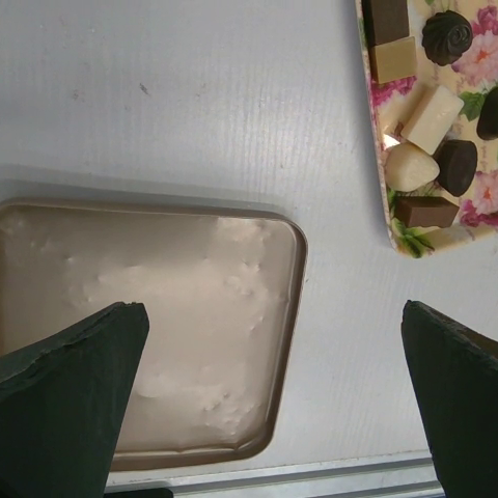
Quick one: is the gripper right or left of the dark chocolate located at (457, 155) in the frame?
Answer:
left
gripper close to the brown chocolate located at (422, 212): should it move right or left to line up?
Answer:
right
